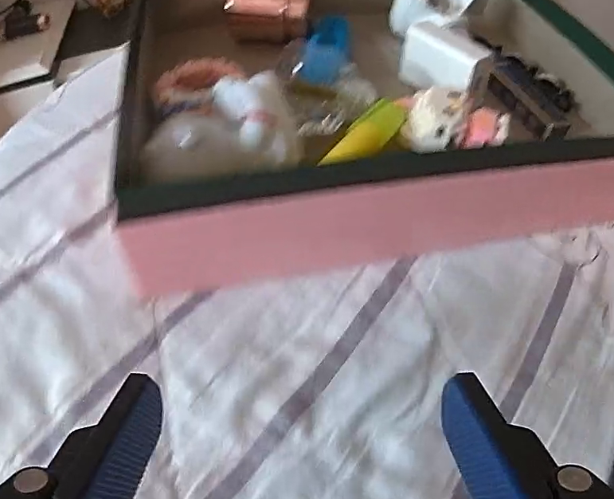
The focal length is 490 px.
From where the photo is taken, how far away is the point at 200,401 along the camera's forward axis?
167mm

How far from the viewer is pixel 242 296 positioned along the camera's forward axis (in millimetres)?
196

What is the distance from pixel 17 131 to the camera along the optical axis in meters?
0.265

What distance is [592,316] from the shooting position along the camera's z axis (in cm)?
19.3

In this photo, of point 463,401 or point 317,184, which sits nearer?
point 463,401

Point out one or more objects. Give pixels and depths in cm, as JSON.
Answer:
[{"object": "copper-coloured box", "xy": [267, 3], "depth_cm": 28.7}, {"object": "pink-sided tray", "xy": [389, 223], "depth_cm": 19.0}, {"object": "white charger", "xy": [440, 55], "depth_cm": 25.6}, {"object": "blue marker", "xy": [326, 46], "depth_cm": 28.6}, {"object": "striped bedcover", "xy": [309, 366], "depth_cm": 17.8}, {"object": "white plush toy", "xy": [228, 119], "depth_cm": 20.2}]

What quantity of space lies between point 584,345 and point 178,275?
0.564ft

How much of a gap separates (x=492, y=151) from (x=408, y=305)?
2.77 inches

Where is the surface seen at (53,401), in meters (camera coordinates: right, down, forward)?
(-0.095, 0.057, 0.161)

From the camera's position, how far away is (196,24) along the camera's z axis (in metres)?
0.325

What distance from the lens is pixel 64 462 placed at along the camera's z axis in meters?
0.075

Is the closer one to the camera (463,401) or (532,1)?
(463,401)

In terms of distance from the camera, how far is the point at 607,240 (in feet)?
0.727

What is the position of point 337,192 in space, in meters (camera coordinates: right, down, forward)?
(0.011, -0.020, 0.170)

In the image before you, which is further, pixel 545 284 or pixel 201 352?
pixel 545 284

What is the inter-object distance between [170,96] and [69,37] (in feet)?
3.156

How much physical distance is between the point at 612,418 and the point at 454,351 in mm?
75

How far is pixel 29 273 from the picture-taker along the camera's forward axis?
197 millimetres
